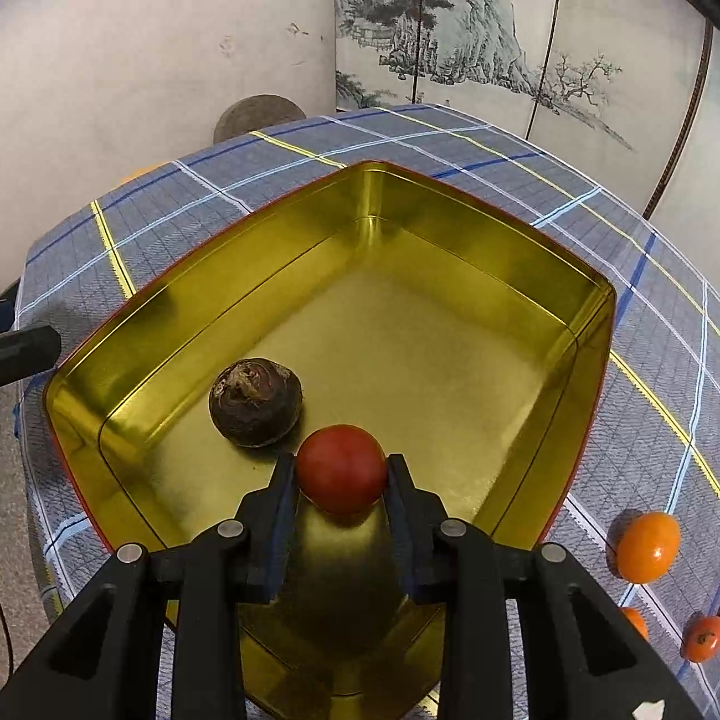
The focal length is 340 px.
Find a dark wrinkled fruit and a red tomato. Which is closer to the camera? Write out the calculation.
Dark wrinkled fruit: pixel (254, 403), depth ≈ 12.7 cm
Red tomato: pixel (340, 461), depth ≈ 10.1 cm
Compare the depths: 10.1 < 12.7
Closer to the camera: red tomato
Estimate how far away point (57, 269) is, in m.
0.223
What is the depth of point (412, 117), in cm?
39.6
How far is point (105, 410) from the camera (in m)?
0.142
